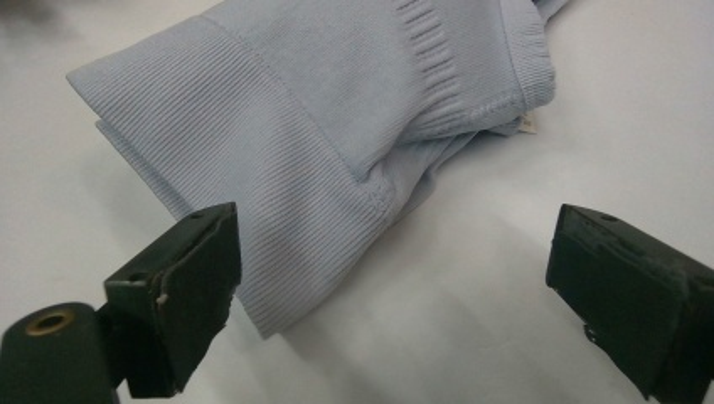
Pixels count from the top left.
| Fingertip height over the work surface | 32mm |
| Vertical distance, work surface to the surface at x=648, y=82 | 0mm |
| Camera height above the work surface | 127mm |
